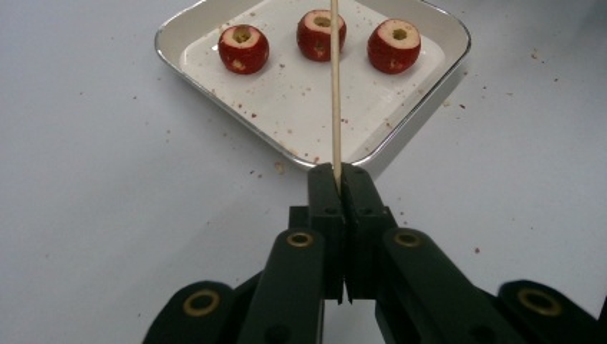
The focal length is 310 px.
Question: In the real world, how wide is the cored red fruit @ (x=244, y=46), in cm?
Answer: 2.8 cm

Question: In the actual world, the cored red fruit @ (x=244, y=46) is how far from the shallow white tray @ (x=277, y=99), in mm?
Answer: 34 mm

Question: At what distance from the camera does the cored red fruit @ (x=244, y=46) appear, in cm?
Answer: 17.3 cm

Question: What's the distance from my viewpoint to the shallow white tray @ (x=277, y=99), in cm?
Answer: 17.7 cm

